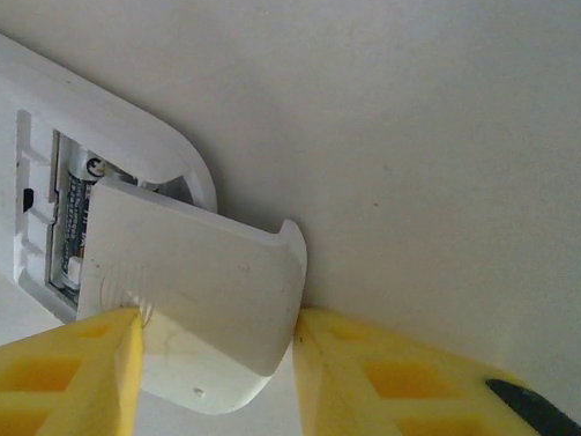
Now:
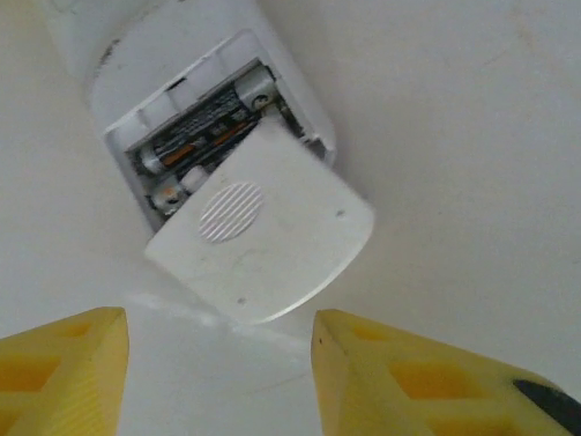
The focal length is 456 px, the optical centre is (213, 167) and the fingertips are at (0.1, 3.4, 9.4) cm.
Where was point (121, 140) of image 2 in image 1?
[34, 276]
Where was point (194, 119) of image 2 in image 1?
[65, 221]
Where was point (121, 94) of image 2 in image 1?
out of view
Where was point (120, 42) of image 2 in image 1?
out of view
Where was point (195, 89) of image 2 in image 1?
[43, 193]
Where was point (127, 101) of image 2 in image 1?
[6, 240]
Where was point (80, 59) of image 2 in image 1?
out of view
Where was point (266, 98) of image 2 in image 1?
[97, 160]
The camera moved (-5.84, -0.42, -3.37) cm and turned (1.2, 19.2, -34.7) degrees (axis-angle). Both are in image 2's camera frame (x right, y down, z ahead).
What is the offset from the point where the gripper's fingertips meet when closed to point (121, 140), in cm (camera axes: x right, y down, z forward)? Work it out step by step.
Same point in image 1: (34, 276)
Lens distortion: small
With the camera's turn undone = (34, 276) rotated by (-1.2, -19.2, 34.7) degrees = (-215, 109)
Shift in x = -215 − 121 = -336 px
Pixels from centre = -215 − 213 = -428 px
Depth = (focal length × move right − pixels from centre × move ahead) ÷ shift = (456 × (-5.84) − (-428) × (-3.37)) ÷ (-336) = (-2663.04 − 1442.36) ÷ (-336) = -4105.4 ÷ (-336) = 12.2 cm
Right of the camera = (x − centre x) × depth ÷ focal length = (121 − 213) × 12.2 ÷ 456 = -2.5 cm
Down from the camera = (y − centre y) × depth ÷ focal length = (140 − 167) × 12.2 ÷ 456 = -0.7 cm
Offset = (right, down, depth) − fingertips = (-2.5, -0.7, 12.2) − (0.1, 3.4, 9.4) = (-2.6, -4.1, 2.8) cm
Between the fingers? no
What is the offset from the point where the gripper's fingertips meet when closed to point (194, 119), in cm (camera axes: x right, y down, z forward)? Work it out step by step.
Same point in image 1: (65, 221)
Lens distortion: small
With the camera's turn undone = (65, 221) rotated by (-1.2, -19.2, 34.7) degrees = (-132, 78)
Shift in x = -132 − 194 = -326 px
Pixels from centre = -132 − 213 = -345 px
Depth = (focal length × move right − pixels from centre × move ahead) ÷ shift = (456 × (-5.84) − (-345) × (-3.37)) ÷ (-326) = (-2663.04 − 1162.65) ÷ (-326) = -3825.69 ÷ (-326) = 11.7 cm
Right of the camera = (x − centre x) × depth ÷ focal length = (194 − 213) × 11.7 ÷ 456 = -0.5 cm
Down from the camera = (y − centre y) × depth ÷ focal length = (119 − 167) × 11.7 ÷ 456 = -1.2 cm
Offset = (right, down, depth) − fingertips = (-0.5, -1.2, 11.7) − (0.1, 3.4, 9.4) = (-0.6, -4.6, 2.3) cm
Between the fingers? no
